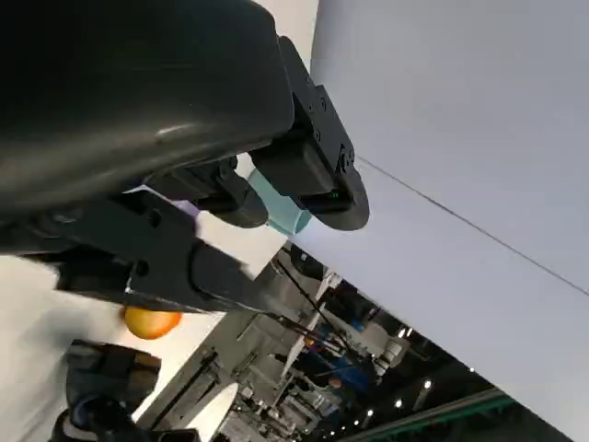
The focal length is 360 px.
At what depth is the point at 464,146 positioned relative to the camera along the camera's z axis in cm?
46.0

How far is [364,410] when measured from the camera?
504.5cm

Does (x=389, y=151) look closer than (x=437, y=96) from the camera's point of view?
No

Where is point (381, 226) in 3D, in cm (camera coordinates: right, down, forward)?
(15.1, 0.8, 67.0)

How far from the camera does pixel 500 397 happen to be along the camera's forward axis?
3.38m

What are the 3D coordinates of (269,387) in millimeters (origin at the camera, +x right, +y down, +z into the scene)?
(-432, 2356, 5147)

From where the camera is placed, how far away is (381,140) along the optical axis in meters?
0.54

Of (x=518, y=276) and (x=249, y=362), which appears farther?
(x=249, y=362)

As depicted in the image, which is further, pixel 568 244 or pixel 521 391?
pixel 521 391

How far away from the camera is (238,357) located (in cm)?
484.4

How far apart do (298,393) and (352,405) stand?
78.6 cm

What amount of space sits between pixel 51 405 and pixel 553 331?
2.317 ft

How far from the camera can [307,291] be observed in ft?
10.73

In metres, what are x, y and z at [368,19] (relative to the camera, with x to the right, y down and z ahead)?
(0.082, -0.243, 0.430)

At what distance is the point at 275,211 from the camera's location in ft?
1.69

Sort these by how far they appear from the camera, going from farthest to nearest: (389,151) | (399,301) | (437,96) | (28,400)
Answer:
1. (399,301)
2. (389,151)
3. (437,96)
4. (28,400)

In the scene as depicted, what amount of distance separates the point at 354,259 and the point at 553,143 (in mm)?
471

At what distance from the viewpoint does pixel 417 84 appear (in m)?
0.44

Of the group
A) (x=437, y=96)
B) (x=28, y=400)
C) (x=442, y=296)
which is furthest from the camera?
(x=442, y=296)

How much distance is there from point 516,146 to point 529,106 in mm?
52

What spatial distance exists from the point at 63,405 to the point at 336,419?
18.069ft

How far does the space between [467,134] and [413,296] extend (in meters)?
0.41

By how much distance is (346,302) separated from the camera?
226.7cm
